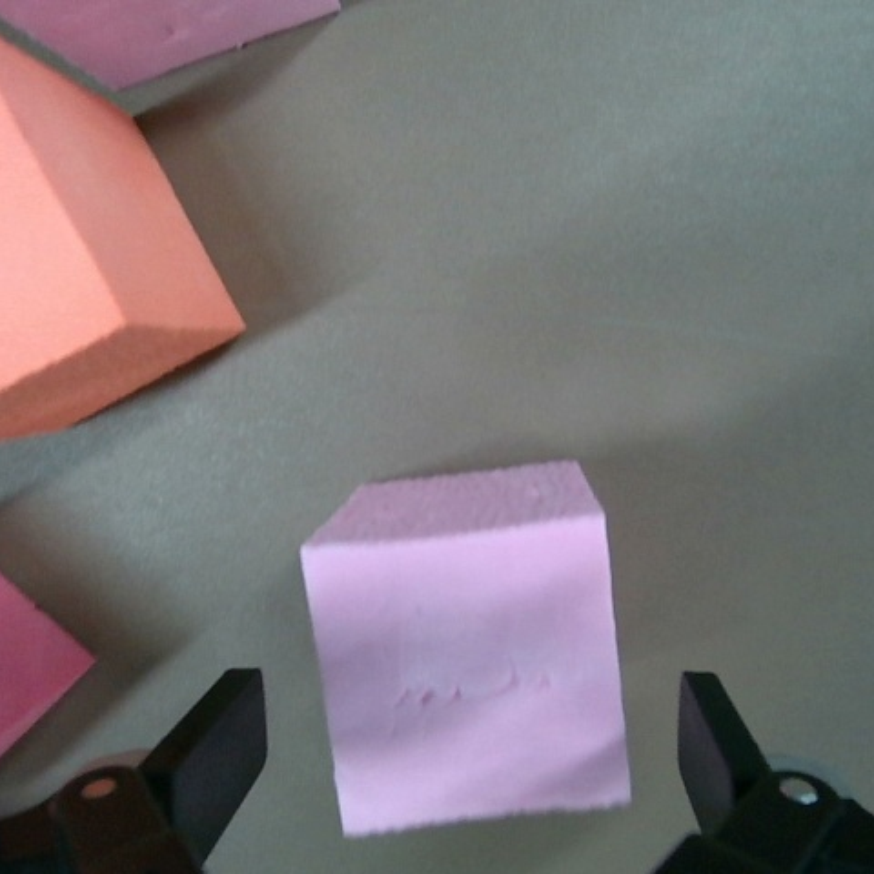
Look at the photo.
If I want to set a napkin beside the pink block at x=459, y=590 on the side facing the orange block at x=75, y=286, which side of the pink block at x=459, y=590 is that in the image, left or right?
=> left
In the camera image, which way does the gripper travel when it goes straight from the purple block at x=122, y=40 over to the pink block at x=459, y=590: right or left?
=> right
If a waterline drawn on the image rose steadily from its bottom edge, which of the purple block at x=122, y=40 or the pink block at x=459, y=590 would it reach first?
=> the pink block
